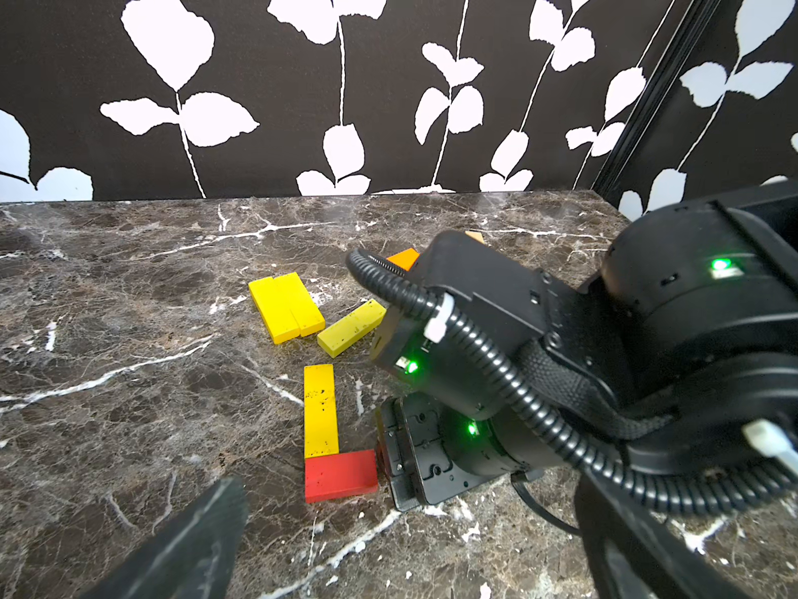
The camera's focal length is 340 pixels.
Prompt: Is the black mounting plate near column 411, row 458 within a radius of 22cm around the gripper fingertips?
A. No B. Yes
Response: B. Yes

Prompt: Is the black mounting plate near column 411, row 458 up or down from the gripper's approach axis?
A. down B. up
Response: A. down

